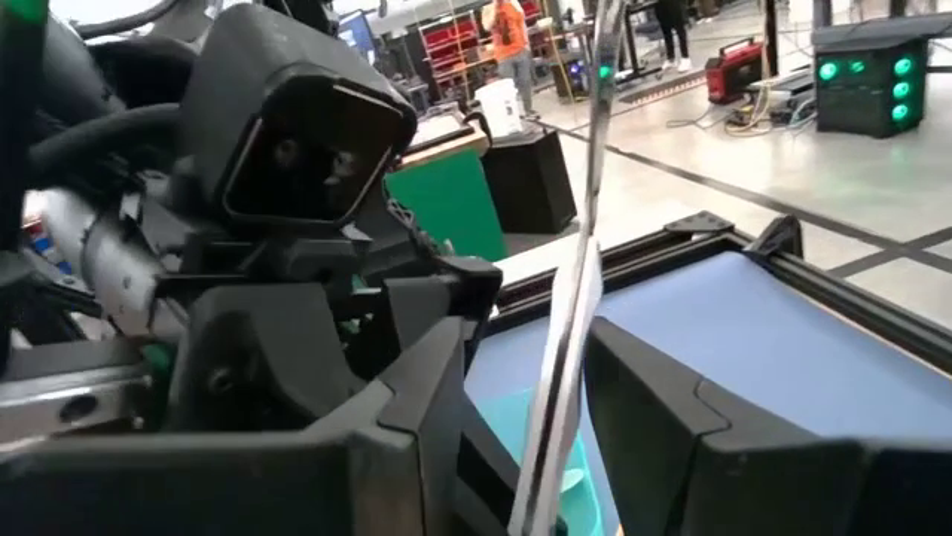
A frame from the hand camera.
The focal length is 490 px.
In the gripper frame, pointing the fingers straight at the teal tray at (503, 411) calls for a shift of 0.011 metres to the right and 0.171 metres down.
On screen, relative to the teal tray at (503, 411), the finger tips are higher.
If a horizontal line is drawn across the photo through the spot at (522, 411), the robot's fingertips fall above it.
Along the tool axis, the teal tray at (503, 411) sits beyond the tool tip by 0.202 metres.
